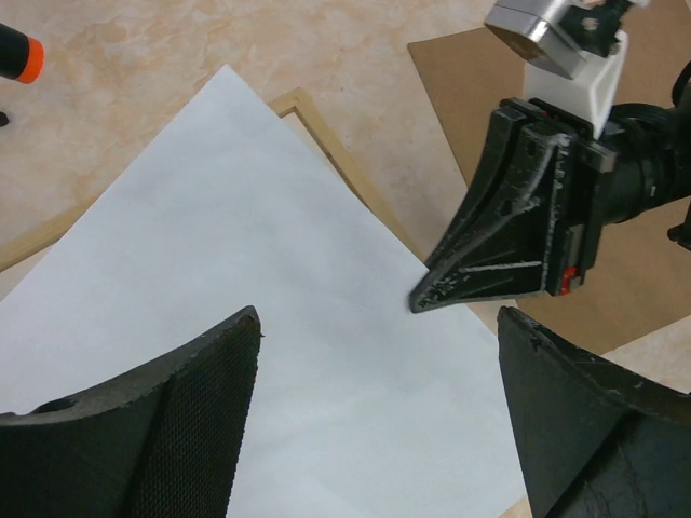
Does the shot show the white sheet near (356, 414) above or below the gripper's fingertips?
below
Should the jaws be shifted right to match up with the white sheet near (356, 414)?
no
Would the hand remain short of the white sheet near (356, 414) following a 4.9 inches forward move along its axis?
no
